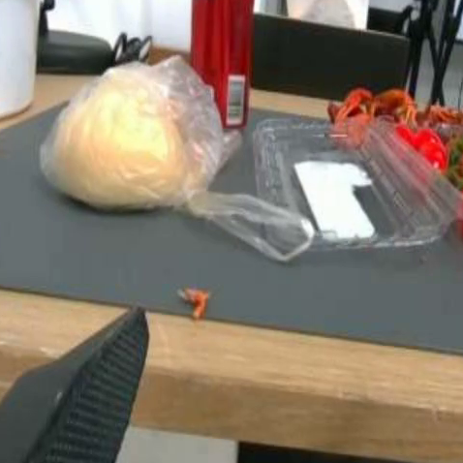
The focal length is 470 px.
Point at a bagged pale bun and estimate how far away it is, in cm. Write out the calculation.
Position in the image: (115, 155)
Edge pixels: (60, 118), (189, 176)
Apparent span = sqrt((189 - 60)^2 + (176 - 118)^2) = 141 px
Real span: about 7.7 cm
Distance from the camera = focal length * real span / apparent span = 470 * 7.7 / 141 = 25.7 cm
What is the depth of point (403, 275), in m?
0.258
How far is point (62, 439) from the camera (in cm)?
8.0
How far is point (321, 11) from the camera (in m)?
0.665
